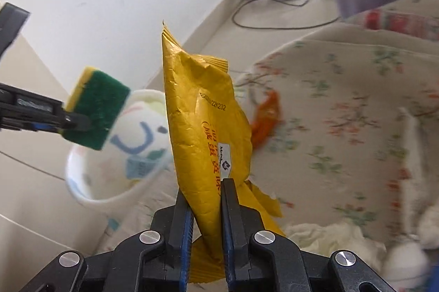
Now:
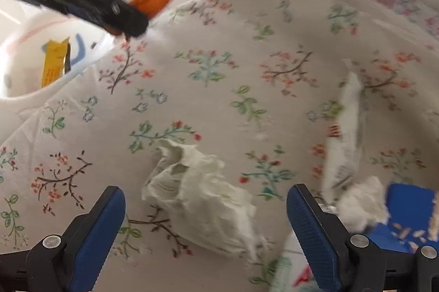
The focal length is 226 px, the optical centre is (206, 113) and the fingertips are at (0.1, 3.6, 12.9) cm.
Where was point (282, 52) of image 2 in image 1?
[341, 103]
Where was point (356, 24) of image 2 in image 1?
[400, 63]
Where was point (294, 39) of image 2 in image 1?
[348, 88]
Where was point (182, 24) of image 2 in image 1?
[246, 99]
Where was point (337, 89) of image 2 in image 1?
[396, 123]
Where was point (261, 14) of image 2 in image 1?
[313, 71]
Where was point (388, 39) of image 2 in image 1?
[430, 69]
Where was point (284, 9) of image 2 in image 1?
[333, 63]
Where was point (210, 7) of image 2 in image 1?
[264, 75]
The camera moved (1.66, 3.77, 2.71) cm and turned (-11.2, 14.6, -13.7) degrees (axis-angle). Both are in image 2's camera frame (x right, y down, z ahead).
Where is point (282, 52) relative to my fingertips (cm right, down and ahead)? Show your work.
In image 1: (341, 103)
Lens distortion: too large to triangulate
Depth ~ 22.9 cm
Right of the camera ~ 8.3 cm
Down from the camera ~ -6.6 cm
From the fingertips = (right, down, depth) - fingertips = (8.3, -6.6, 22.9) - (0.1, 3.6, 12.9) = (8.2, -10.2, 10.0) cm
Would closing now pinch that exact spot? no
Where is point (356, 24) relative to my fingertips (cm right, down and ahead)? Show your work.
In image 1: (400, 63)
Lens distortion: too large to triangulate
Depth ~ 15.6 cm
Right of the camera ~ 13.2 cm
Down from the camera ~ -7.8 cm
From the fingertips = (right, down, depth) - fingertips = (13.2, -7.8, 15.6) - (0.1, 3.6, 12.9) = (13.1, -11.4, 2.7) cm
Would closing now pinch that exact spot? no
